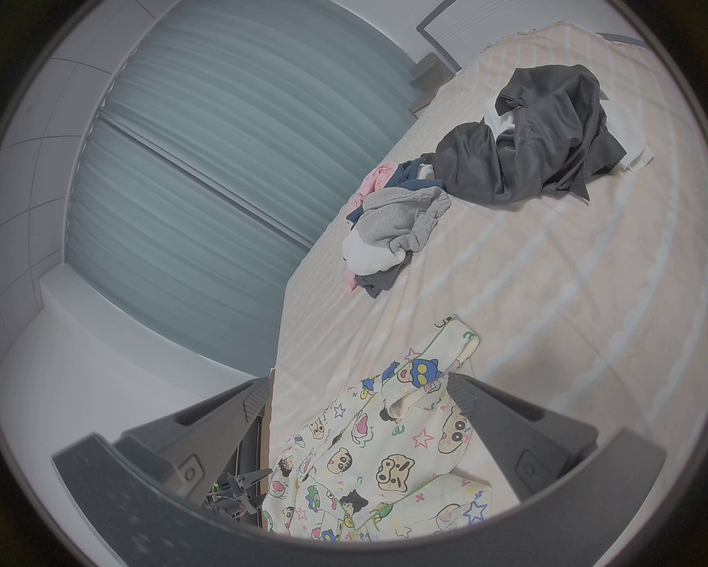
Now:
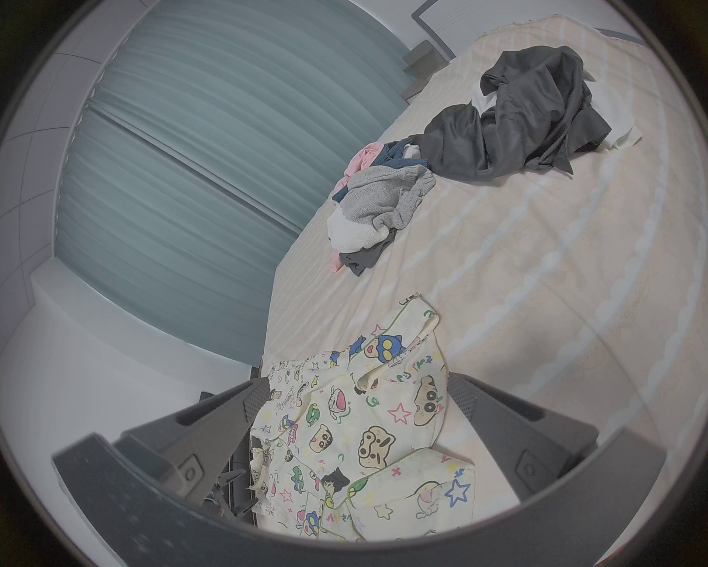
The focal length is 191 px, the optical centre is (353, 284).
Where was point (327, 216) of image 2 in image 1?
[340, 234]
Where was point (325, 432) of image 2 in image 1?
[344, 455]
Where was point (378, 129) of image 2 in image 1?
[387, 143]
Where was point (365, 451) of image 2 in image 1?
[385, 477]
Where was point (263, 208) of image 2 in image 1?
[274, 222]
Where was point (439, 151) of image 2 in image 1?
[453, 171]
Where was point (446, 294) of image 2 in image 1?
[466, 322]
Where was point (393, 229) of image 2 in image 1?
[409, 252]
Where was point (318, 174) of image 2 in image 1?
[329, 189]
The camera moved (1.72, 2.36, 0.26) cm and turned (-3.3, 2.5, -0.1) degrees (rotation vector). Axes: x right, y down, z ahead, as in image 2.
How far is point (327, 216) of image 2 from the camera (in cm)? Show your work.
Match in image 1: (340, 234)
Lens distortion: small
Corrected for the turn = (340, 234) rotated by (3.3, -2.5, 0.1) degrees = (331, 222)
Parallax in y = 222 - 216 = 6 px, too small to triangulate
Depth ≈ 87.0 cm
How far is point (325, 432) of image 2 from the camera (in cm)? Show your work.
Match in image 1: (344, 455)
Lens distortion: too large to triangulate
Depth ≈ 25.6 cm
